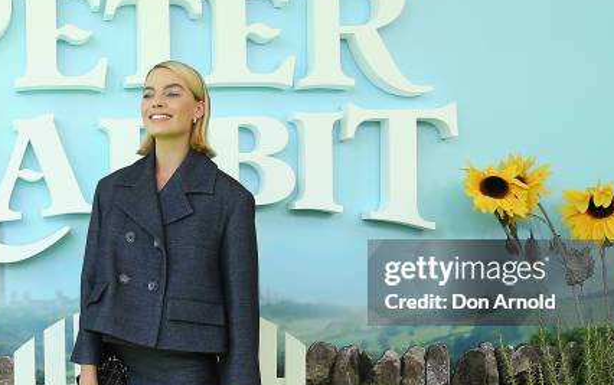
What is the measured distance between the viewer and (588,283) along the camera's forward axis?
3154 millimetres

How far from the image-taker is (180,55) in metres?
3.00

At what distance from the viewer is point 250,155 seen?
9.78ft

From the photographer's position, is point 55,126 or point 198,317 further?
point 55,126

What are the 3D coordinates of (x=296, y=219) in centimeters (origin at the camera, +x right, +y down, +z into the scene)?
(-4, 11, 304)

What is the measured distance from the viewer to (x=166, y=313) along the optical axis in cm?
202

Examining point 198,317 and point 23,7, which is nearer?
point 198,317

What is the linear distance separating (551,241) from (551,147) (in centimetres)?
37

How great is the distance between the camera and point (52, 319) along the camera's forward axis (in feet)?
9.82

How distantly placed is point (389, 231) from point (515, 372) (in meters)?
0.76

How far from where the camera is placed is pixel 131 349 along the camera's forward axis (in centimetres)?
210

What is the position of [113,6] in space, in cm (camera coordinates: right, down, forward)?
(-73, -70, 294)

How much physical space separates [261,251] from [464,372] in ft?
3.10

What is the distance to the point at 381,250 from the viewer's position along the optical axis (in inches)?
121

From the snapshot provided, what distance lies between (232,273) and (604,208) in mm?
1460

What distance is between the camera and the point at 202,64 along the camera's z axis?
118 inches

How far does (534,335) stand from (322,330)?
0.85m

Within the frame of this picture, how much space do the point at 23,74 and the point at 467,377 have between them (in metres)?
2.09

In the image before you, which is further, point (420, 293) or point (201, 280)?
point (420, 293)

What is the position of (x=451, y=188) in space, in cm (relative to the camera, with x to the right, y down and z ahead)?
(57, -2, 309)

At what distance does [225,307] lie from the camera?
6.95 feet
